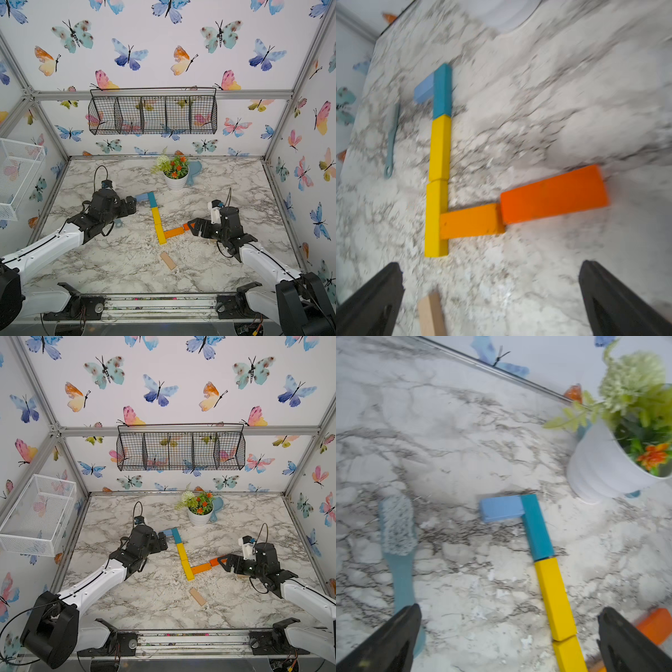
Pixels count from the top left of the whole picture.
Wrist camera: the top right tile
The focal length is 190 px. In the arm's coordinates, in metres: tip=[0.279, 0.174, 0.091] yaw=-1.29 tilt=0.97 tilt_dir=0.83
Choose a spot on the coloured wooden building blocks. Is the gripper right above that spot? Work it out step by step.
Coloured wooden building blocks: at (440, 146)
Where the gripper would land: (550, 257)
Gap right in the picture ~ -0.141 m
Gap up in the picture ~ 0.128 m
Picture right, in the arm's axes = (cos(yaw), sin(yaw)) = (cos(-1.29), sin(-1.29)) = (0.277, -0.961)
Picture up, in the arm's axes = (-sin(yaw), cos(yaw)) = (0.961, 0.277)
Move = gap right * picture right + gap up * picture up = -0.141 * (0.277, -0.961) + 0.128 * (0.961, 0.277) = (0.084, 0.171) m
New position = tip + move = (0.279, 0.174) + (0.084, 0.171) = (0.363, 0.345) m
Length of the move = sqrt(0.084**2 + 0.171**2) = 0.191 m
Lined up (within 0.02 m)? 0.191 >= 0.02, so no
